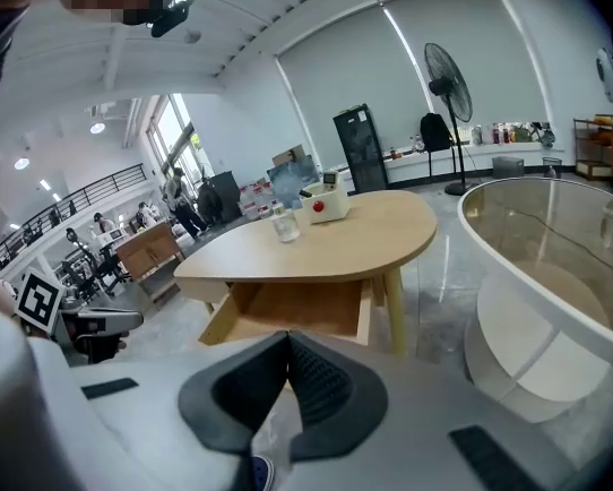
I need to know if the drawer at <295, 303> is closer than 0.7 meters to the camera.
yes
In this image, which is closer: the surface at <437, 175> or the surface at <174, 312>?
surface at <174, 312>
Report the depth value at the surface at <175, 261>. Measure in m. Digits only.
1.81
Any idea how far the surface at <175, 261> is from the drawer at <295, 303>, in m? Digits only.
2.17
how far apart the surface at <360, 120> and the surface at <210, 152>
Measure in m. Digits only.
3.32
